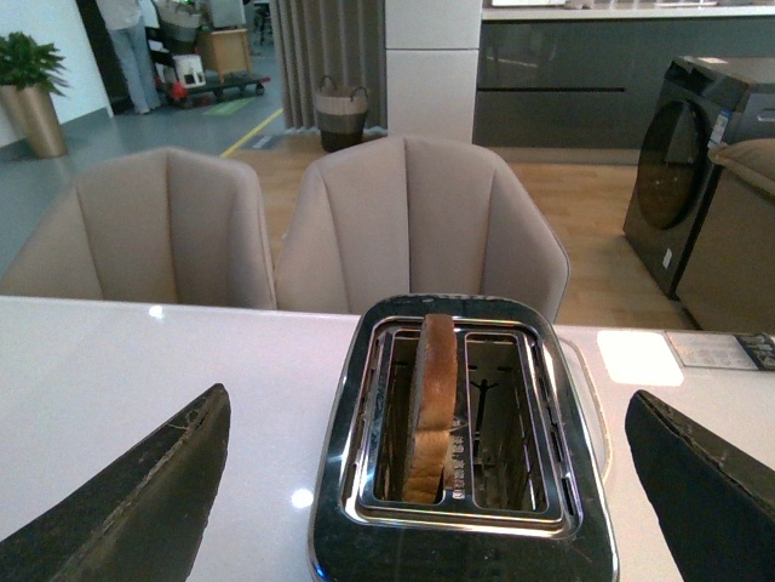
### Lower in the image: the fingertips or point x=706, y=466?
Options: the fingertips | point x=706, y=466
point x=706, y=466

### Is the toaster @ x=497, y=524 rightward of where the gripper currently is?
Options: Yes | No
Yes

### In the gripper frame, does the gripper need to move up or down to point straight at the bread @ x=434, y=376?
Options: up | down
down

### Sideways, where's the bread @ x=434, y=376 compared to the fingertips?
Right by 1.7 cm.

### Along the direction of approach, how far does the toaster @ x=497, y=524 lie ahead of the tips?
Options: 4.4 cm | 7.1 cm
7.1 cm

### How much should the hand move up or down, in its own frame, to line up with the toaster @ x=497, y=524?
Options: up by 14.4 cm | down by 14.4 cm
down by 14.4 cm

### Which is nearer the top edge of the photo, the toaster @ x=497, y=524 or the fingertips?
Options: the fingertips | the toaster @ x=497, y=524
the fingertips

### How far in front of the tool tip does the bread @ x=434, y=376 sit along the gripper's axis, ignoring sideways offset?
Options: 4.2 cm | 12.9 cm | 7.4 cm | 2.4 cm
12.9 cm

